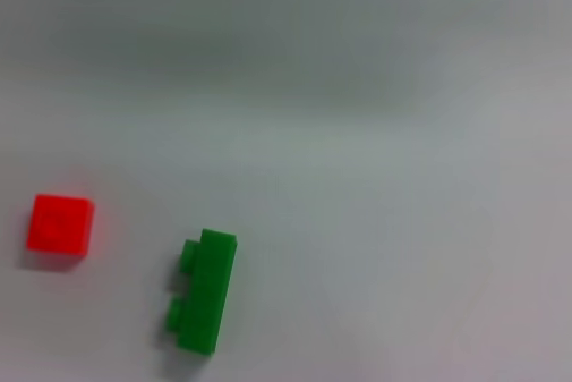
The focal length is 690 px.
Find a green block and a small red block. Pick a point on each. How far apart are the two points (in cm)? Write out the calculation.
Green block: at (193, 316), depth ≈ 18.8 cm
Small red block: at (59, 229), depth ≈ 19.9 cm
Difference in the image plane ≈ 4.4 cm
Depth difference = 19.9 - 18.8 = 1.1 cm
Straight-line distance = sqrt(difference in the image plane^2 + depth difference^2) = sqrt(4.4^2 + 1.1^2) = 4.5 cm
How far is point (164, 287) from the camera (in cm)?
19.9
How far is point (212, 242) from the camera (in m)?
0.194
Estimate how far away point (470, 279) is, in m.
0.196
